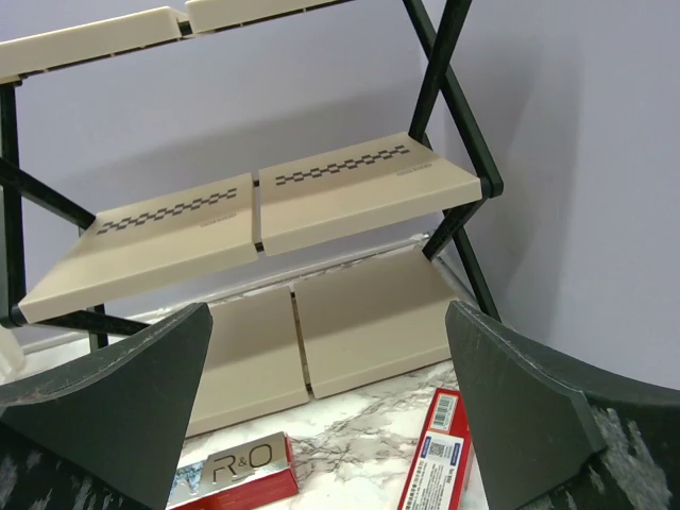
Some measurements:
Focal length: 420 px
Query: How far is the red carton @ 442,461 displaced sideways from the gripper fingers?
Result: right: 0.098 metres
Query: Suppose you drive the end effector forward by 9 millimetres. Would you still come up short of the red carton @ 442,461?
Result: yes
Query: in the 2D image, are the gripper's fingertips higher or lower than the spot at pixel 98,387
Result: higher
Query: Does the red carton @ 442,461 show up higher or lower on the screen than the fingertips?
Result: lower
